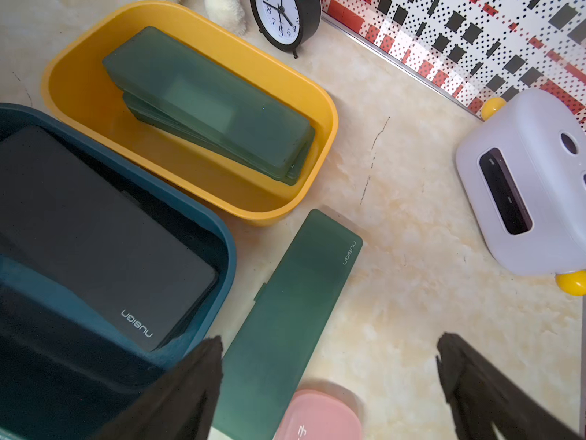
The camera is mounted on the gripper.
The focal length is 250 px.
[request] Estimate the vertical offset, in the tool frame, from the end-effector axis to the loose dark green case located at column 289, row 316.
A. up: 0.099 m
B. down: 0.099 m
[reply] B
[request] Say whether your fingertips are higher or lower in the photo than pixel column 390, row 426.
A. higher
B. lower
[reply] A
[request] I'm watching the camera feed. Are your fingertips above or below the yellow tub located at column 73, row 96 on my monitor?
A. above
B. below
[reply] B
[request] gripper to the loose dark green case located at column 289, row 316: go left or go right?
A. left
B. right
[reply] A
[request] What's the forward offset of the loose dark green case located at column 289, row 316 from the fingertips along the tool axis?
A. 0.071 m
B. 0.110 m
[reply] B
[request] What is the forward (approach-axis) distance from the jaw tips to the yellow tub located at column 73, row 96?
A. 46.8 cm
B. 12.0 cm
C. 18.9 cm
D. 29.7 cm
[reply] C
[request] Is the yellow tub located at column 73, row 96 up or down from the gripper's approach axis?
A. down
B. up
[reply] B
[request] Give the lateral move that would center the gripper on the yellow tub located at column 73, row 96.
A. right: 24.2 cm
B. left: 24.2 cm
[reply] B
